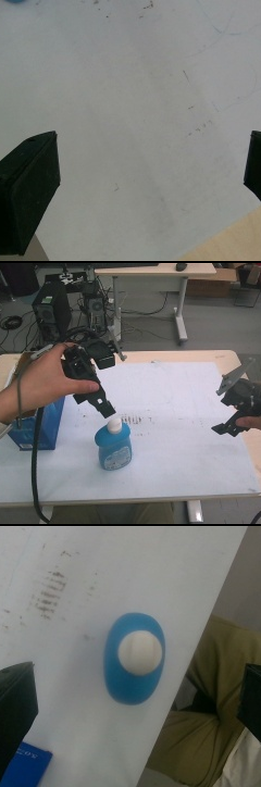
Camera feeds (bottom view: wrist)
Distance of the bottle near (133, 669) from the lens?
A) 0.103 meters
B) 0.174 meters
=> B) 0.174 meters
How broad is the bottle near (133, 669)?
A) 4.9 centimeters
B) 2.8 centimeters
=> A) 4.9 centimeters
